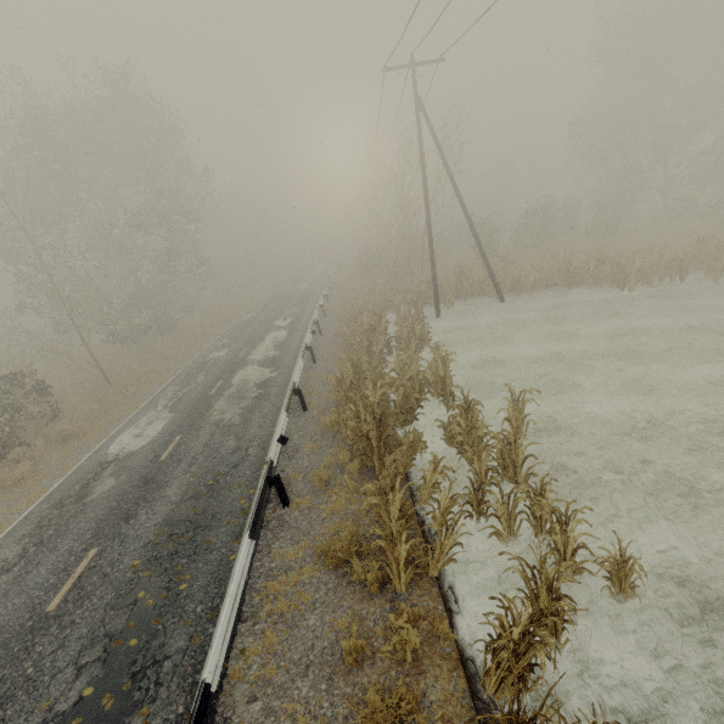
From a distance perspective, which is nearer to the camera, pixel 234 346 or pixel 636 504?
pixel 636 504

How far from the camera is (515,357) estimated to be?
1546 centimetres

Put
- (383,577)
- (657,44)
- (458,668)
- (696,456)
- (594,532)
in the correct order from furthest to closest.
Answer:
(657,44), (696,456), (594,532), (383,577), (458,668)

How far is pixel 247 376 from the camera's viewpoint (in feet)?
60.1

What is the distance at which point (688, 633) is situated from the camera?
5471 millimetres

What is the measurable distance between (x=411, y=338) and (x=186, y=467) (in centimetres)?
1037

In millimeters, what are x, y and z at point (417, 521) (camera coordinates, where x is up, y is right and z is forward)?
(-3362, 1183, 8157)

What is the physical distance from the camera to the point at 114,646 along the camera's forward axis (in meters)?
6.56

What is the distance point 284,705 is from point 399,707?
1600mm

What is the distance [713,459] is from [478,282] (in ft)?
60.6

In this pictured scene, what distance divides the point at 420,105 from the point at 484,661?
21215mm

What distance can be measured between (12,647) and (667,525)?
12039 mm

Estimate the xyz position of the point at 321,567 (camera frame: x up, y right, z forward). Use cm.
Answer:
(-388, -75, 734)

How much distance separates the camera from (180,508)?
9.79 meters

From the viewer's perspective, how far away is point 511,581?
6.85 metres

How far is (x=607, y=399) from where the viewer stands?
11355mm

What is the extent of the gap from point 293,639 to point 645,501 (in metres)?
7.19

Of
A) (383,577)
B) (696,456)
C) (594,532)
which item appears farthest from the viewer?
(696,456)

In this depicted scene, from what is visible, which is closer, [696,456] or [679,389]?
[696,456]

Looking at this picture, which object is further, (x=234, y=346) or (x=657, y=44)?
(x=657, y=44)

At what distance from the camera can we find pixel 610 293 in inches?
765

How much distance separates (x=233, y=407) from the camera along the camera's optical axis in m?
15.2
